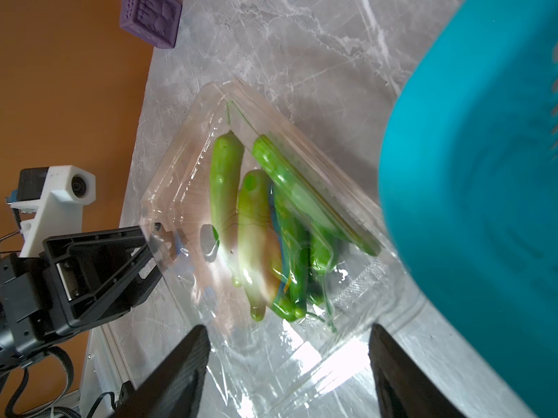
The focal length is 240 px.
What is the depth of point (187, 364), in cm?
7.7
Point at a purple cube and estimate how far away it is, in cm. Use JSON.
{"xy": [148, 18], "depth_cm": 30.8}
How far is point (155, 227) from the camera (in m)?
0.202
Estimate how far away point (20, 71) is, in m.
0.330
